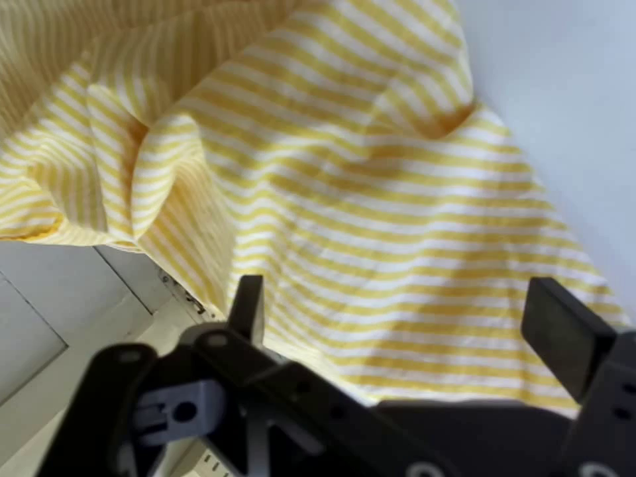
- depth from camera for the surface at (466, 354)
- ~8.1 in
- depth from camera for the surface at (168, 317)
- ~27.4 in
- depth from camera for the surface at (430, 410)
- ~3.8 in
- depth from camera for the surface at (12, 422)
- ~21.7 in
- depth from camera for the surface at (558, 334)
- ~5.5 in
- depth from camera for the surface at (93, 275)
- ~25.2 in
